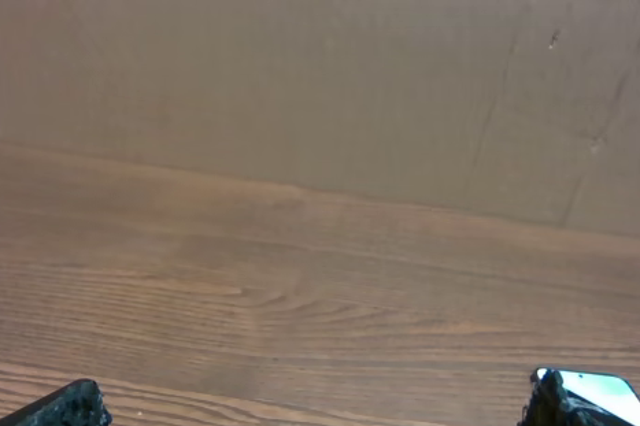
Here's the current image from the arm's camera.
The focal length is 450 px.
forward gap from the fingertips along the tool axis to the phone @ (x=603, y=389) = 18.6 centimeters
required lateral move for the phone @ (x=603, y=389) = Right
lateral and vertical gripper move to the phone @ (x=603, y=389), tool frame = Right 21.6 centimeters, then down 17.5 centimeters
